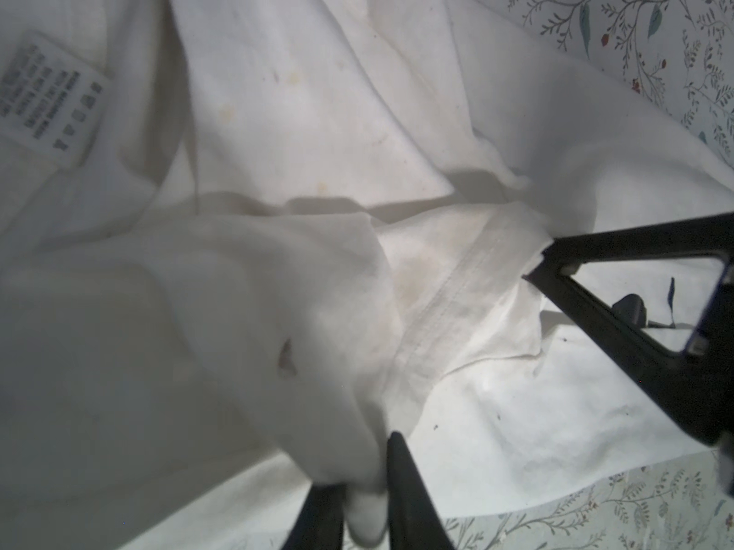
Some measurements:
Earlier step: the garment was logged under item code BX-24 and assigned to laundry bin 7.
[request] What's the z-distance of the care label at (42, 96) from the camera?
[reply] 3.7 inches
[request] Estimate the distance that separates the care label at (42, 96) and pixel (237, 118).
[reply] 2.4 inches
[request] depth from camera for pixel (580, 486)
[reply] 8.2 inches
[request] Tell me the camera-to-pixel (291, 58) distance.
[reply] 3.7 inches
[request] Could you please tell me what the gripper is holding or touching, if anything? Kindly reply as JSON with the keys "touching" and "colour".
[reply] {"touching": "fabric", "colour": "white"}
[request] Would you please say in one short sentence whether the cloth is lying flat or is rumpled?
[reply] The cloth is rumpled, with several folds and creases.
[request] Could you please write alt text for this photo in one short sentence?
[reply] A robot gripper works on a crumpled, stained white cloth spread over a surface with a leafy print.
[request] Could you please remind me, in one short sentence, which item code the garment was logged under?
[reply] The garment was logged under item code BX-24.
